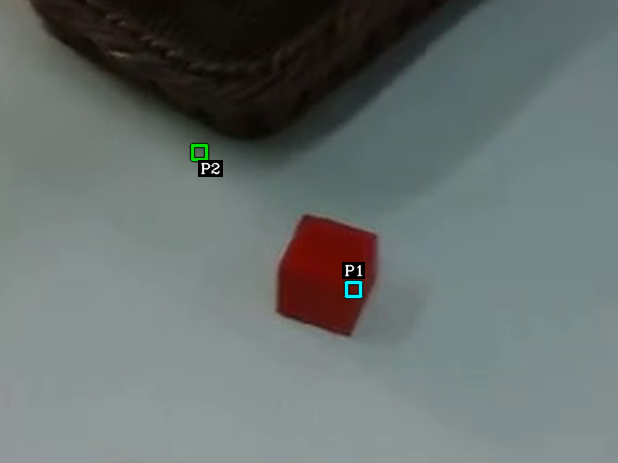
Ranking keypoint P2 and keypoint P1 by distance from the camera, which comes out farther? keypoint P2
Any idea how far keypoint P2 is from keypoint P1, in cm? 11.5
